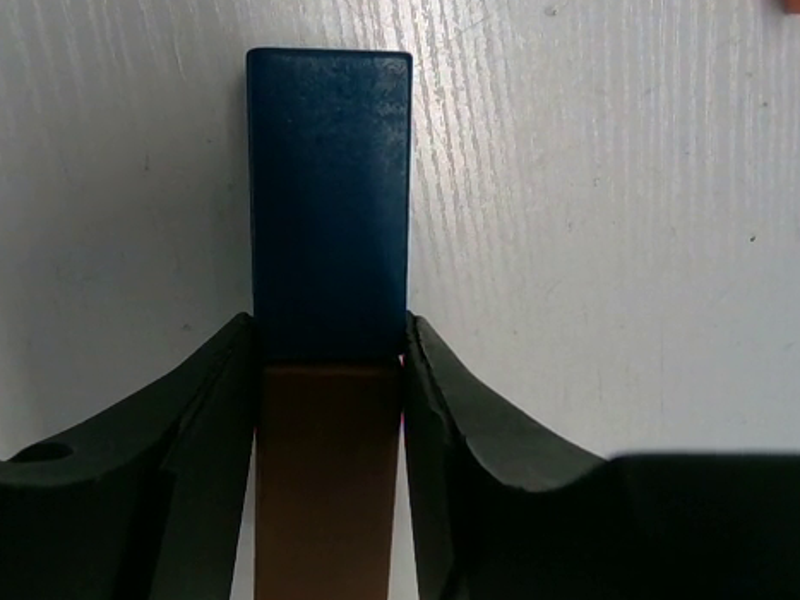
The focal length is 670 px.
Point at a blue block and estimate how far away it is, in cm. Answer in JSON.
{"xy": [328, 108], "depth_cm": 12.1}
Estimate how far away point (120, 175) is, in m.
0.148
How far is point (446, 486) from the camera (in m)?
0.071
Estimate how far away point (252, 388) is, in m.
0.129
